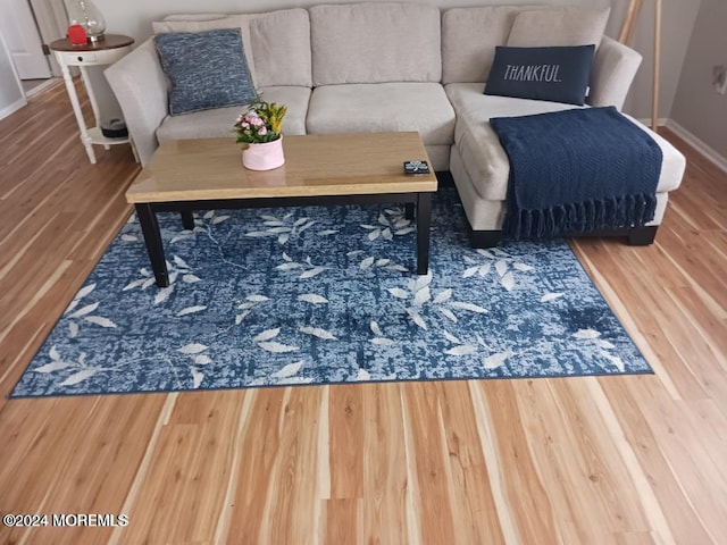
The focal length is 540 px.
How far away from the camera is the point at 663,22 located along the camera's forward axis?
340 cm

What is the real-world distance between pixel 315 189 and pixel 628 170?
4.29 feet

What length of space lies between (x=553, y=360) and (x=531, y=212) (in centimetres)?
70

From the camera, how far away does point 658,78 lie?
10.8 feet

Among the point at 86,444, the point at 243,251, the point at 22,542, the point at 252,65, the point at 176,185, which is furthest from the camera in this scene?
the point at 252,65

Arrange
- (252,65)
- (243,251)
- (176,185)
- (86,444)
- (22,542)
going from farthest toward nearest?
1. (252,65)
2. (243,251)
3. (176,185)
4. (86,444)
5. (22,542)

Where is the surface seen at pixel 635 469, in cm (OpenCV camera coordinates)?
(76, 55, 151)

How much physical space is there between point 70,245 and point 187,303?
87cm

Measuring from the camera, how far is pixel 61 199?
307 centimetres

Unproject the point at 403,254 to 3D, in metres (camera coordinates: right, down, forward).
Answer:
(0.18, -0.08, 2.46)

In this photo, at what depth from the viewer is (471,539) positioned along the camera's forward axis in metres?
1.35

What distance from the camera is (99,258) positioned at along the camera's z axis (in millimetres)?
2518

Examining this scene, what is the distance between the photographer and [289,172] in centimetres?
215

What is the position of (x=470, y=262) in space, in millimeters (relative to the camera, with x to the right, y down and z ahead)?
(479, -43, 2398)

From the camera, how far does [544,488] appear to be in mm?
1467

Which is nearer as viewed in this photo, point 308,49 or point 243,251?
point 243,251

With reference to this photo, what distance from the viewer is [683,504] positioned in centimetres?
142

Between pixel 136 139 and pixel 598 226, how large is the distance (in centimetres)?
228

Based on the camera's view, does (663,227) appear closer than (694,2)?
Yes

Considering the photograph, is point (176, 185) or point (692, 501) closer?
point (692, 501)

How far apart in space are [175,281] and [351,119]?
120cm

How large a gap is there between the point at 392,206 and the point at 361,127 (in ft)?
1.44

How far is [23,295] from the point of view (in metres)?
2.29
